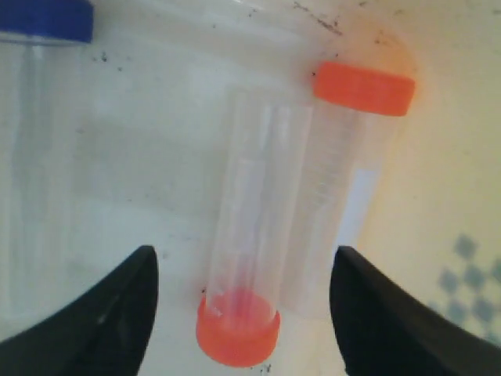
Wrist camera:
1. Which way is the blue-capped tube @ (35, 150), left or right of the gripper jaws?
Left
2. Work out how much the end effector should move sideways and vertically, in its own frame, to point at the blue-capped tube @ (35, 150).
Left 0.077 m, up 0.030 m
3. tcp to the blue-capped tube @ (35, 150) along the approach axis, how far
Roughly 0.036 m
